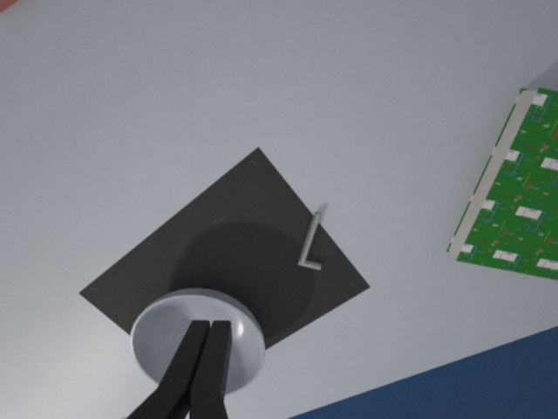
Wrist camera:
Operator: Report the depth value at the bowl at (173, 322). (in m) No need to be exact. Leave out the unit.
Robot: 0.40
Operator: Report the depth value at the book at (517, 195). (in m) No need to be exact. Leave out the unit.
Robot: 0.31
Operator: What depth does the camera see the hex key at (309, 243) at (m)? No need to be exact. Leave out the unit.
Robot: 0.35
Operator: Please report the distance between the lens and the point at (153, 15). (in m) No need to be exact. Leave out the unit.
Robot: 0.28
